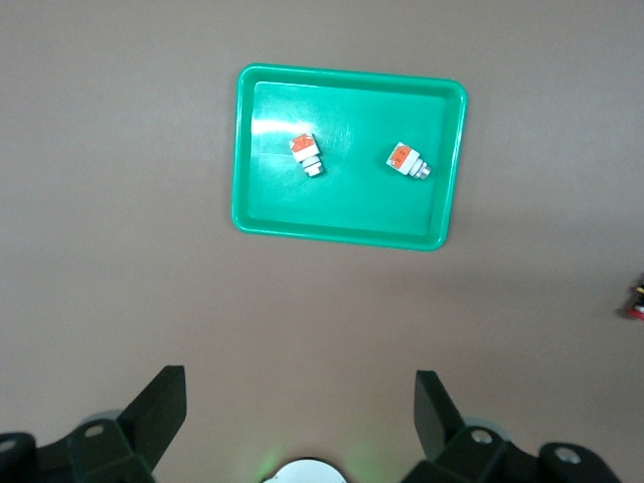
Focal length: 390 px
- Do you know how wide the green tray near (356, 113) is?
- The green tray near (356, 113): about 13.2 in.
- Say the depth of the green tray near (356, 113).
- Roughly 23.4 in.
